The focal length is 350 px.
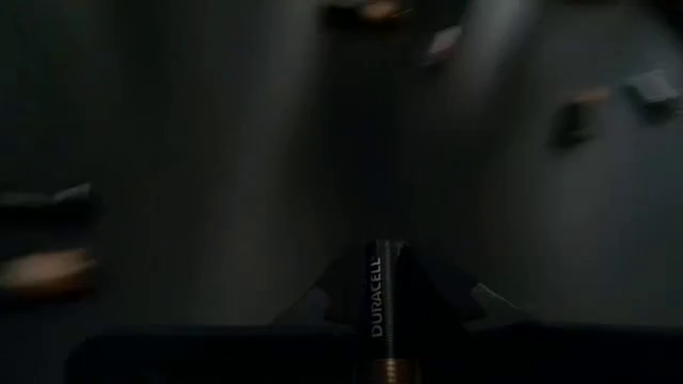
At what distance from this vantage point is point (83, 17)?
8.19 inches

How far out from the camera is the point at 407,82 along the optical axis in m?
0.234

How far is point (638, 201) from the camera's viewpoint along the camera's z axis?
21.0 cm

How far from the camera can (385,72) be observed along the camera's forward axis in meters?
0.236

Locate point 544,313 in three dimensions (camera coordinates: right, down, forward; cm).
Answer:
(8.9, 5.3, 15.4)

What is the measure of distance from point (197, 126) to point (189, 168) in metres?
0.027

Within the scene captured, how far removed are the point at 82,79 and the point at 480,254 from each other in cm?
22.1

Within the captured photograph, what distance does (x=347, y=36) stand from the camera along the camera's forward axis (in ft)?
0.828

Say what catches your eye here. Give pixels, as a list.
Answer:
- battery [379,304]

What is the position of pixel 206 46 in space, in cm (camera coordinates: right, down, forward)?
(-8.6, -9.2, 21.5)

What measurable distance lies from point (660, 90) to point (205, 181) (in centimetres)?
37.9

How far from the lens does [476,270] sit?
0.159 metres

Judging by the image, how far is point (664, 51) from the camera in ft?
1.163

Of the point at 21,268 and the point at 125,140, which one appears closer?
the point at 21,268

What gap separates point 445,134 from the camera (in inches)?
8.27

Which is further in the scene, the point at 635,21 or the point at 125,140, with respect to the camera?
the point at 635,21

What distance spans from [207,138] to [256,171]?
0.032 m

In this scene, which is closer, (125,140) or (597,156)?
(125,140)
